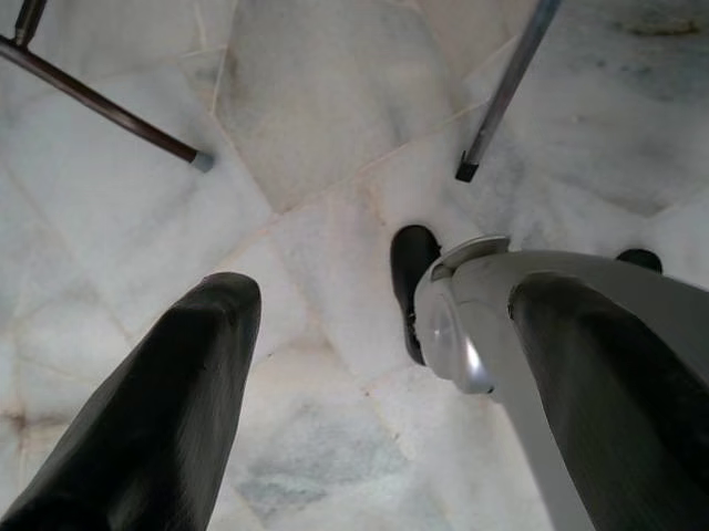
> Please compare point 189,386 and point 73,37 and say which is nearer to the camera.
point 189,386
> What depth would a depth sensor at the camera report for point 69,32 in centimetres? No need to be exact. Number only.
61
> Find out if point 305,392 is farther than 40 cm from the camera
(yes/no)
Yes
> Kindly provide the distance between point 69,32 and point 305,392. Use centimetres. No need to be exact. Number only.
60
